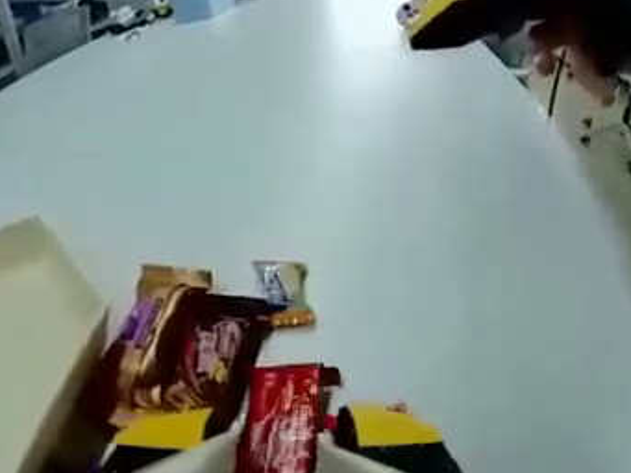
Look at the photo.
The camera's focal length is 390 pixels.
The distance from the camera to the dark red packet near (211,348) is 151 millimetres.
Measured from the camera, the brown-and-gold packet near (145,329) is 156 millimetres away.
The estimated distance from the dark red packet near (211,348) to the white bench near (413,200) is 156 millimetres.
